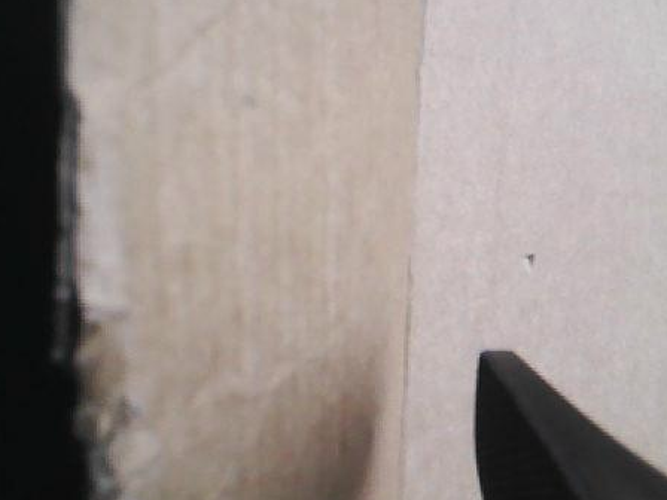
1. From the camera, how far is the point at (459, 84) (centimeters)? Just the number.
15
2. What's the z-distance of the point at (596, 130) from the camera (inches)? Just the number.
7
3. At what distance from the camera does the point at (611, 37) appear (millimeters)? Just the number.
180
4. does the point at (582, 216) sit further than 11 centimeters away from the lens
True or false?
true
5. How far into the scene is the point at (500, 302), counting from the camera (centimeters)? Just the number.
17
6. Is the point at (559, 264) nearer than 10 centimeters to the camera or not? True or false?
false
